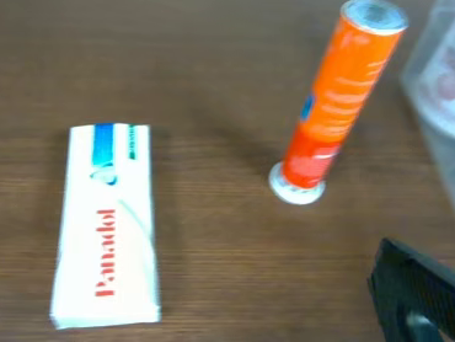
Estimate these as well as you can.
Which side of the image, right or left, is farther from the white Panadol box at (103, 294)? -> Right.
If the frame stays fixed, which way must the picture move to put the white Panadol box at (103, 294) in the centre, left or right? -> Right.
